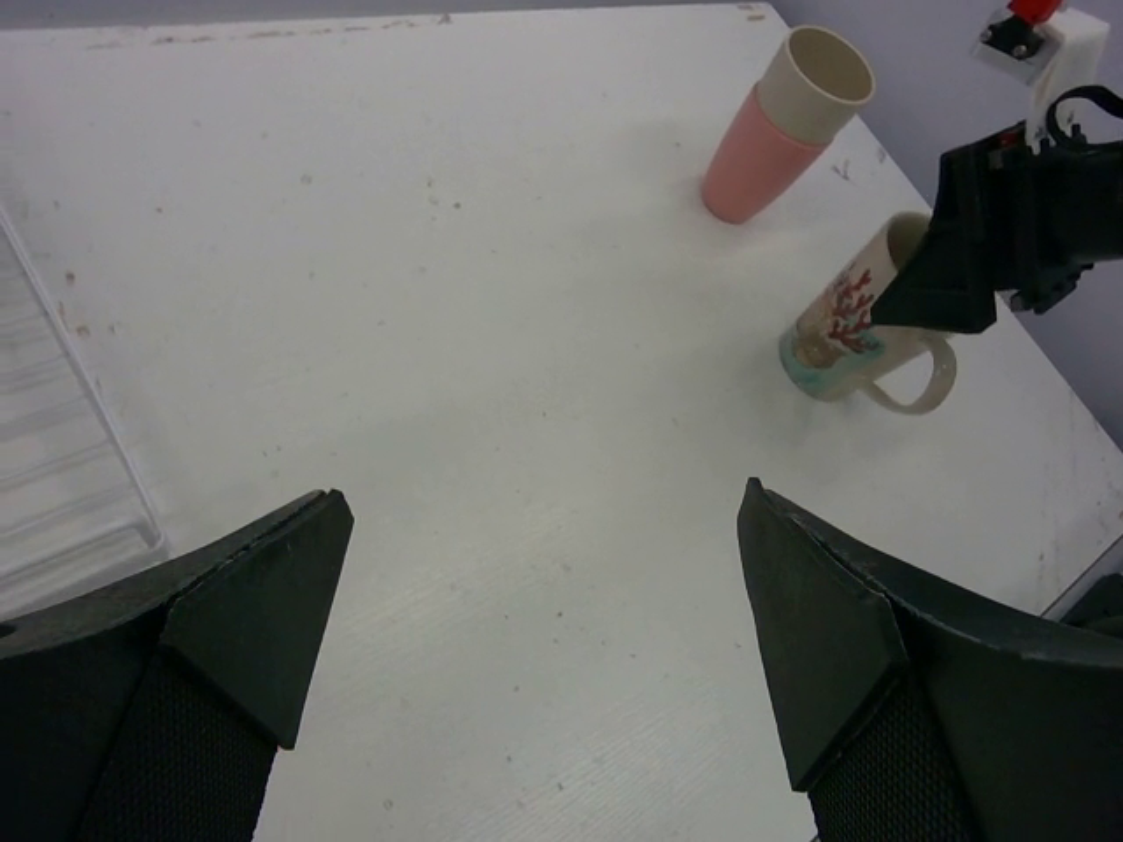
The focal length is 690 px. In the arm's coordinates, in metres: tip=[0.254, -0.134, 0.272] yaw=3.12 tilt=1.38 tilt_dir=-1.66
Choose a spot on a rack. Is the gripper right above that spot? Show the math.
Rack: at (53, 441)
Where the gripper would land: (393, 705)
Error right in the picture: about -0.193 m
Error up in the picture: about 0.120 m
Picture right, in the arm's axes = (cos(yaw), sin(yaw)) = (cos(3.12), sin(3.12)) = (-1.000, 0.022)
Picture up, in the arm's axes = (-sin(yaw), cos(yaw)) = (-0.022, -1.000)
Move = error right * picture right + error up * picture up = -0.193 * (-1.000, 0.022) + 0.120 * (-0.022, -1.000) = (0.190, -0.124) m
Target = tip + move = (0.254, -0.134) + (0.190, -0.124) = (0.444, -0.258) m
Length of the move = sqrt(0.190^2 + (-0.124)^2) = 0.227 m
Lined up (within 0.02 m)? 0.227 >= 0.02, so no
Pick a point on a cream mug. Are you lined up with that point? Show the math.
Cream mug: at (846, 335)
Where the gripper would land: (393, 705)
Error right in the picture: about 0.285 m
Error up in the picture: about 0.254 m
Picture right, in the arm's axes = (cos(yaw), sin(yaw)) = (cos(3.12), sin(3.12)) = (-1.000, 0.022)
Picture up, in the arm's axes = (-sin(yaw), cos(yaw)) = (-0.022, -1.000)
Move = error right * picture right + error up * picture up = 0.285 * (-1.000, 0.022) + 0.254 * (-0.022, -1.000) = (-0.291, -0.248) m
Target = tip + move = (0.254, -0.134) + (-0.291, -0.248) = (-0.037, -0.382) m
Length of the move = sqrt((-0.291)^2 + (-0.248)^2) = 0.382 m
Lined up (within 0.02 m)? 0.382 >= 0.02, so no
